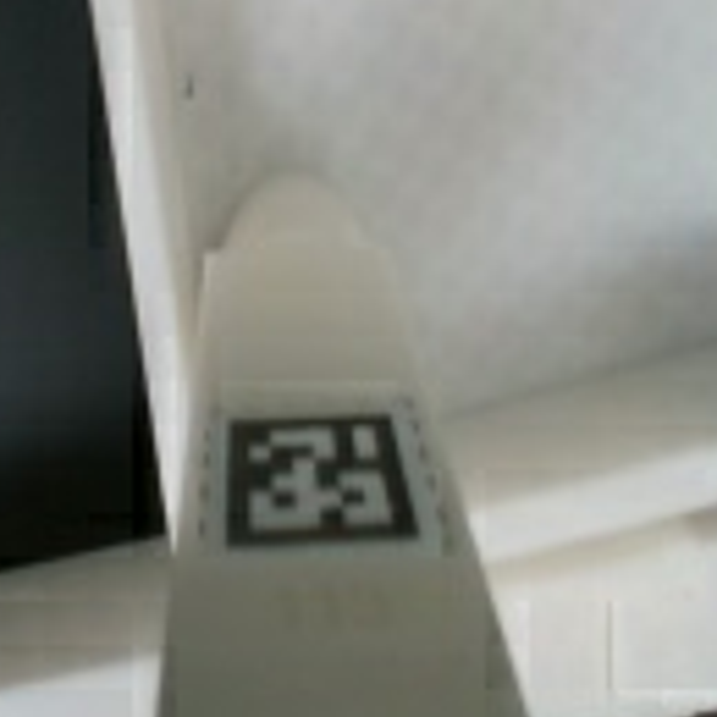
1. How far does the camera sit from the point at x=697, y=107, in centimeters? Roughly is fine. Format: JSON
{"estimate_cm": 18}
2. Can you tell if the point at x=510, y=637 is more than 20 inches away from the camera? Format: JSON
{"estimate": false}
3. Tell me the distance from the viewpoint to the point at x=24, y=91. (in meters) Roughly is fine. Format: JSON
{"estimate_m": 0.17}
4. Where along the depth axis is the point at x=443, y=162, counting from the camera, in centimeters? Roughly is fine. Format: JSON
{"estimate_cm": 18}
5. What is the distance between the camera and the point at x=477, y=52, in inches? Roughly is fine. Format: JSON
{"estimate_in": 7}
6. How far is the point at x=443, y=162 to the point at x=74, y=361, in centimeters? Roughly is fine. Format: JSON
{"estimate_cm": 8}
